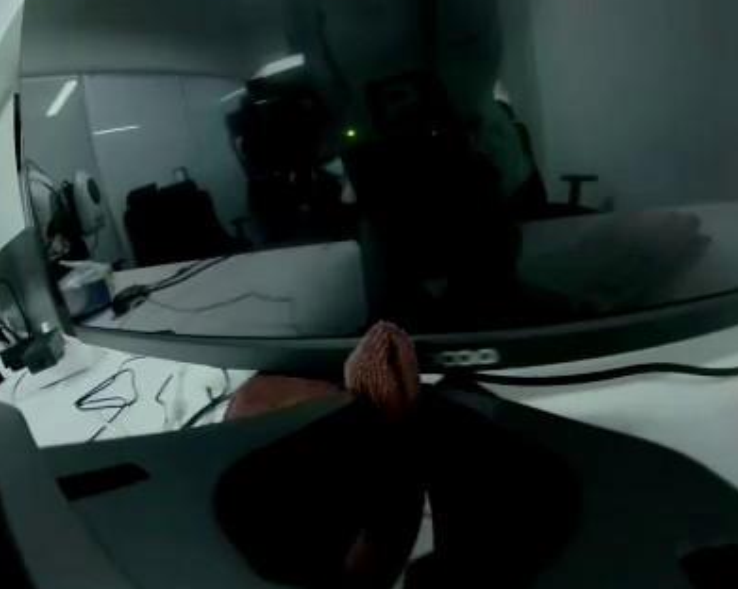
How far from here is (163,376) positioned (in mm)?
337

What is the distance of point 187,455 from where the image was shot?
0.06 metres

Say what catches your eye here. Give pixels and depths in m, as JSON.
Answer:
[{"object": "reddish cloth", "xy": [380, 363], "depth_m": 0.100}]

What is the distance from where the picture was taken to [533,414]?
0.266 feet

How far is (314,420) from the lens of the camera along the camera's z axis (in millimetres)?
85

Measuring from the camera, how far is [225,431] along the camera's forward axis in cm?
7.3
